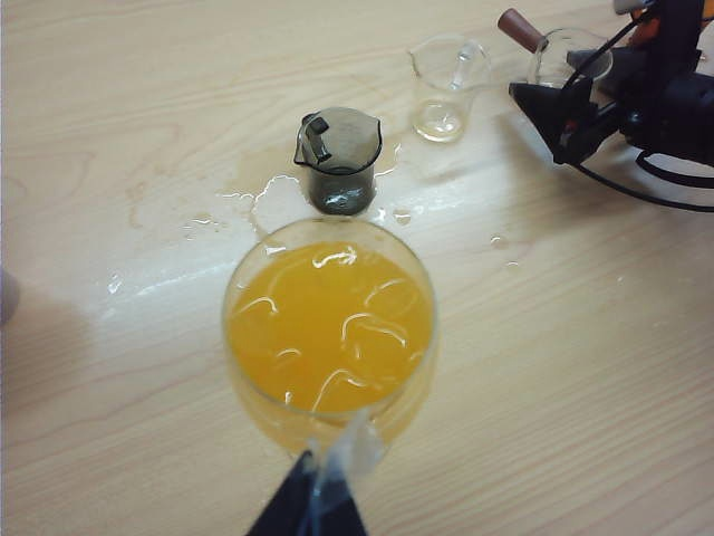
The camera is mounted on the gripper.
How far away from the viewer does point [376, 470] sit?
31.8 cm
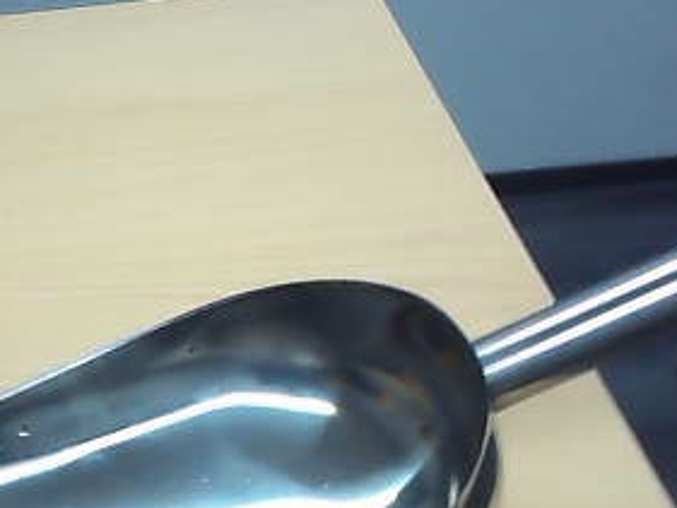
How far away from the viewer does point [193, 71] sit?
60.4 cm
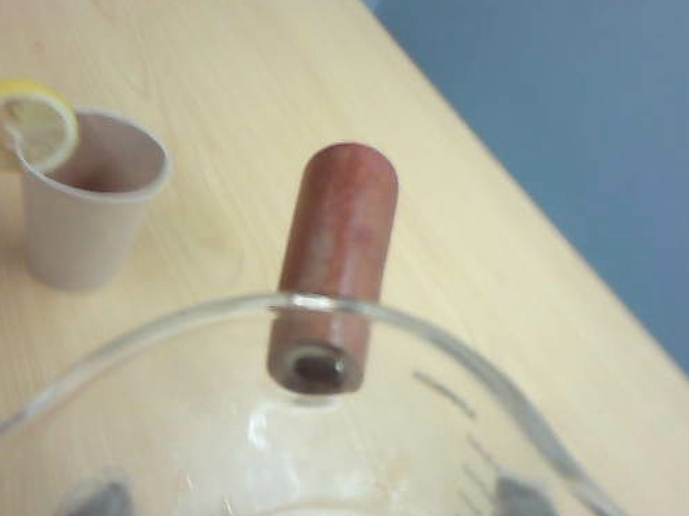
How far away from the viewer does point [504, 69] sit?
203.2 cm
